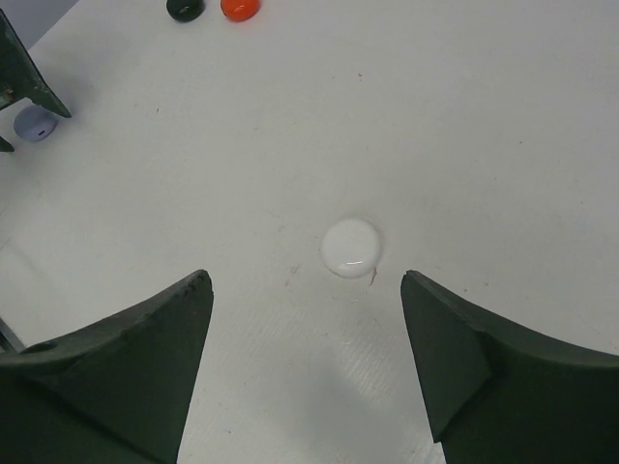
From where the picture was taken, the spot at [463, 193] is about 31.7 cm away.
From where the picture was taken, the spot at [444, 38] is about 38.4 cm away.
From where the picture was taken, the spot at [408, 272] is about 15.6 cm away.
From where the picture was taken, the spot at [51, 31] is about 55.3 cm away.
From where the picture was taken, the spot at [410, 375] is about 27.3 cm away.
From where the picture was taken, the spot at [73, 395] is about 6.3 cm away.
